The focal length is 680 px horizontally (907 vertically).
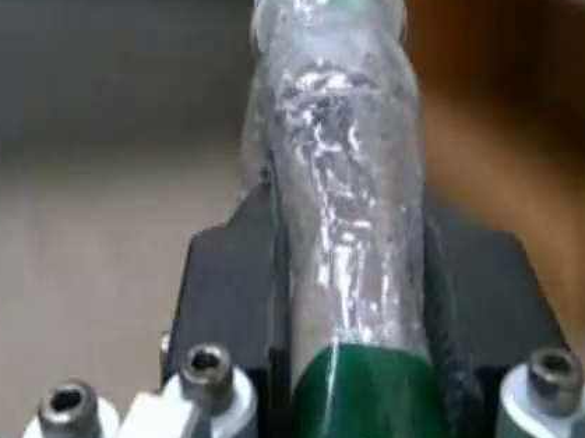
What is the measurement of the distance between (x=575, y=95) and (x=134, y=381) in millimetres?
695

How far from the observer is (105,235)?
758 millimetres

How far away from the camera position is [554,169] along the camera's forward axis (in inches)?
35.81

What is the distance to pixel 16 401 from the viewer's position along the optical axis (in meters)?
0.545

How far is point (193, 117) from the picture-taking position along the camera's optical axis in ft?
2.916

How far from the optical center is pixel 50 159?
31.93 inches

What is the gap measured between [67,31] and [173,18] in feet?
0.417

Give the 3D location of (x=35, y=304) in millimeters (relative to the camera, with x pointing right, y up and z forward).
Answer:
(-244, -62, 644)

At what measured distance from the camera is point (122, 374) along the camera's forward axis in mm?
589

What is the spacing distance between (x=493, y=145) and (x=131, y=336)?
551 millimetres

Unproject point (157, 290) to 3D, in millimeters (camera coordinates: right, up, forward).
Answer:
(-137, -55, 688)

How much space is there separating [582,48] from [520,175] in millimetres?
187

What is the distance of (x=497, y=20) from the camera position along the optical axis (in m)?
0.979

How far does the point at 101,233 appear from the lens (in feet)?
2.483

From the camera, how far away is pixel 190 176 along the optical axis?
895mm

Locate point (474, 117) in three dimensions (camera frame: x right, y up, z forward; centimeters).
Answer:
(26.7, 11.1, 101.1)

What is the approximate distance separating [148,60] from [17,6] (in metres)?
0.157
